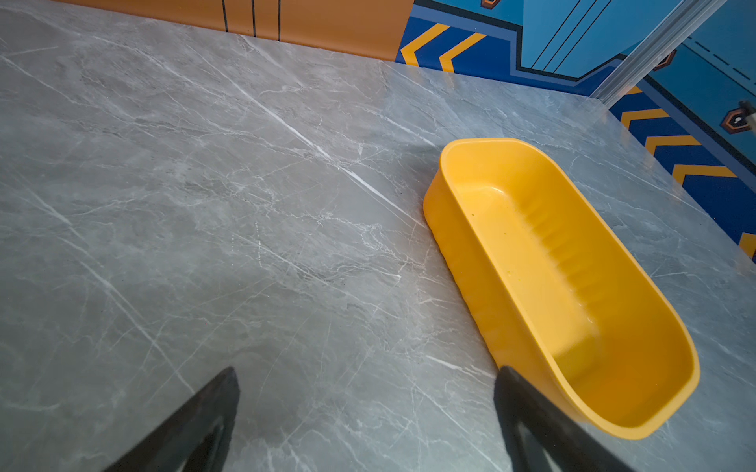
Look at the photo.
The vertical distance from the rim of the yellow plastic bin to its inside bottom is 6.0 centimetres.
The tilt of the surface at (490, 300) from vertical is 4 deg.
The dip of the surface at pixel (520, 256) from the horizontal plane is 1 deg.
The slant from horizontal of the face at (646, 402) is 84 deg.
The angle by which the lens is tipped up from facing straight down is 37 deg.
